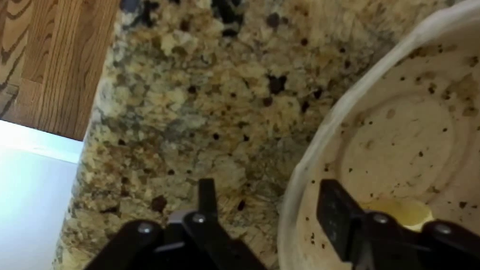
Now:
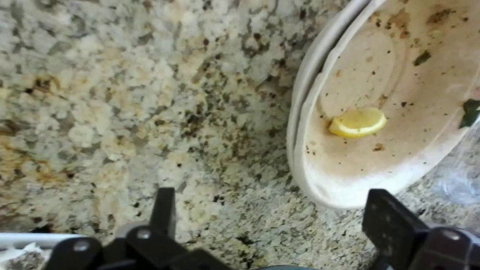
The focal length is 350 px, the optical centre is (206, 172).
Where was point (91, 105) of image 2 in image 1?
hidden
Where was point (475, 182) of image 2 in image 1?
out of view
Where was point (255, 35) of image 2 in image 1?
out of view
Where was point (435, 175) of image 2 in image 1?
out of view
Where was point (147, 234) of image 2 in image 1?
on the gripper
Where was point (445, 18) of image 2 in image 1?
out of view
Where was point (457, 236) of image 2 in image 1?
on the gripper
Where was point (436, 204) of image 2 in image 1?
out of view
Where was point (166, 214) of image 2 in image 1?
on the gripper
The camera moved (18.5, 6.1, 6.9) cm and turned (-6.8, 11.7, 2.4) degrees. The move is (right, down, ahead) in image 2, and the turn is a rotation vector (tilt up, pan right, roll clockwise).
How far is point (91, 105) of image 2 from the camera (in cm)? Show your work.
Match in image 1: hidden, so can't triangulate
Estimated depth ≈ 24.1 cm
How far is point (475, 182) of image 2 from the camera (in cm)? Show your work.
Match in image 1: out of view, so can't triangulate
Estimated depth ≈ 48.8 cm
